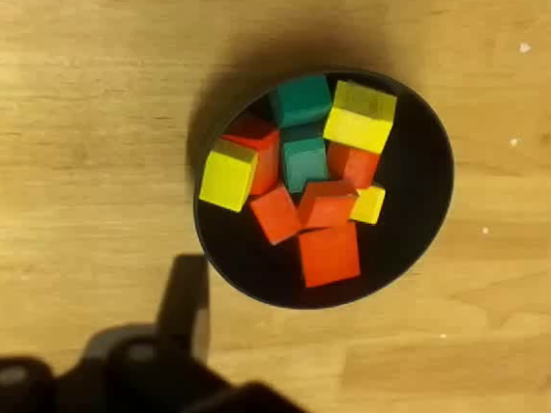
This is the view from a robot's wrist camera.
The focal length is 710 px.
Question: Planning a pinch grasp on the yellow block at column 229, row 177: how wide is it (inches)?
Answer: 1.2

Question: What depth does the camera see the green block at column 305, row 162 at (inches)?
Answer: 18.9

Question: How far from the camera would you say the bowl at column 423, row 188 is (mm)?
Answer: 500

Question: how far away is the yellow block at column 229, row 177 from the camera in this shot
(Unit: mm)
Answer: 453

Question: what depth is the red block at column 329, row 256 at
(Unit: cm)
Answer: 51.2

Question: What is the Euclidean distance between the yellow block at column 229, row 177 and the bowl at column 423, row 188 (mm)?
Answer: 142

